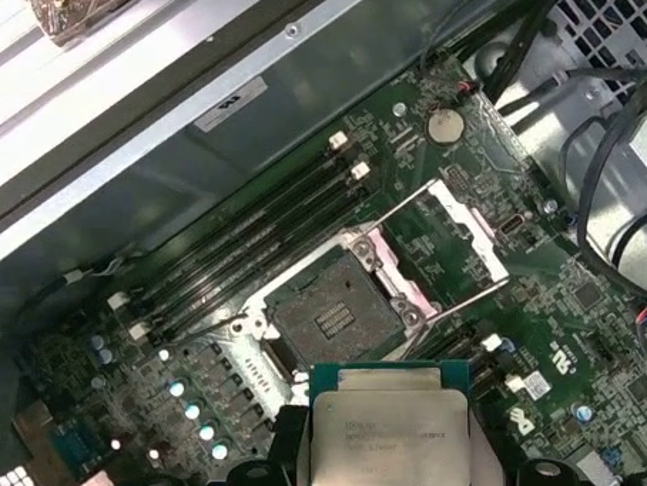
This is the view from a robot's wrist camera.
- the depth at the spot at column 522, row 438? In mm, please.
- The spot at column 522, row 438 sits about 309mm away.
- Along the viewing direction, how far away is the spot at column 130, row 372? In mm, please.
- That's 326mm.
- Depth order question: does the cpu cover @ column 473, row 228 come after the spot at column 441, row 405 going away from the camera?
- Yes
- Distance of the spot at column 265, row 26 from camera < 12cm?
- No
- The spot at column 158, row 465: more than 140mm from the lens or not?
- Yes
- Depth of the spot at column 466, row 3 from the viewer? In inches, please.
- I'd say 11.2in.
